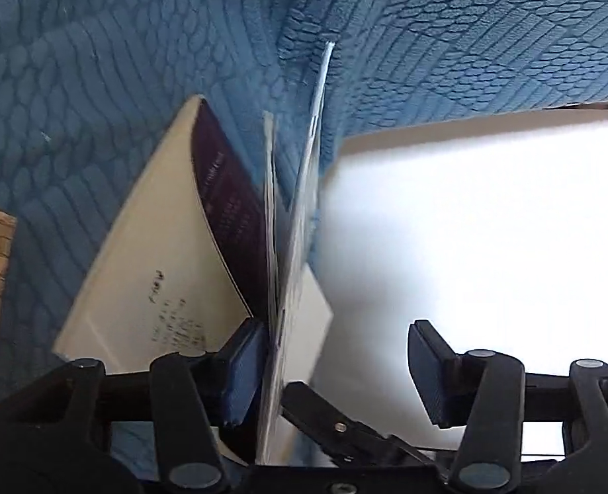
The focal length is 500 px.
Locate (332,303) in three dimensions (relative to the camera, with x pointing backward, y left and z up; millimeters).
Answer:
(-517, -29, -59)

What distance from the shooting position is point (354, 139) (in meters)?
0.543

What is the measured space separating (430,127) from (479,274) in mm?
168

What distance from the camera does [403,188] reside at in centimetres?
51.1

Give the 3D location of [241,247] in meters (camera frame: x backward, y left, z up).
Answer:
(-0.273, 0.035, 0.000)

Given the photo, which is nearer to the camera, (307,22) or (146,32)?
(146,32)

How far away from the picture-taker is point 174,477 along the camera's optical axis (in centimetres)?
6.1

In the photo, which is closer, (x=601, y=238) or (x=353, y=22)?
(x=353, y=22)

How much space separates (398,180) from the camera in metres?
0.514

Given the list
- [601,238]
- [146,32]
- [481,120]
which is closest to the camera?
[146,32]

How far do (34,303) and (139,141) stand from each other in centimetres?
8.9

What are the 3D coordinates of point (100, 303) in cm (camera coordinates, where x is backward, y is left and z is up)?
(-17.7, 7.8, -2.2)

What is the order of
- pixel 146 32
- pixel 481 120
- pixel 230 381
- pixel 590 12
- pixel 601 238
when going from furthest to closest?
pixel 481 120, pixel 601 238, pixel 590 12, pixel 146 32, pixel 230 381

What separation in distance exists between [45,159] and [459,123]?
43.6 centimetres

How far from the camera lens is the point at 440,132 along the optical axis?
50.4 cm

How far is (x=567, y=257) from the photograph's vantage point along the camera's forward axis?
0.429m

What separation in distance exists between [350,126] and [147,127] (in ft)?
0.744

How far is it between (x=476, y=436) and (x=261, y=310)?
9.02 inches

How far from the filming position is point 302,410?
0.841ft

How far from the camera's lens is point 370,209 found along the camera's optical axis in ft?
1.708

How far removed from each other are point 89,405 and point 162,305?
13.3cm

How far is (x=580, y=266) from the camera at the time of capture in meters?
0.422
